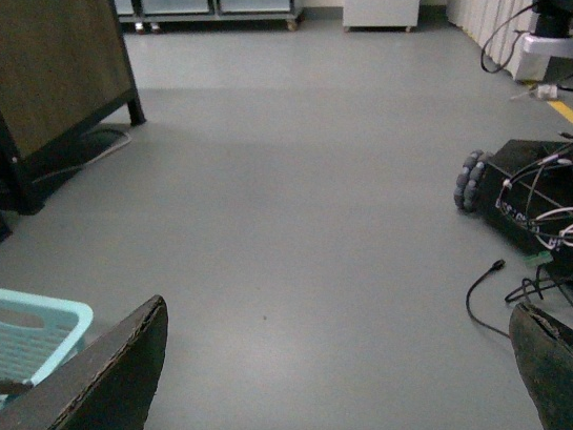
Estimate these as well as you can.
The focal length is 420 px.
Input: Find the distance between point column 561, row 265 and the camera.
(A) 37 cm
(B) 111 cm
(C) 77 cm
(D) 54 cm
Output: (C)
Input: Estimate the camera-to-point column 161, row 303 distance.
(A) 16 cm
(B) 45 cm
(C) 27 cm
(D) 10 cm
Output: (D)
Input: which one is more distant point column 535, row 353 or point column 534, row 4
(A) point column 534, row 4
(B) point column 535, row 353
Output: (A)
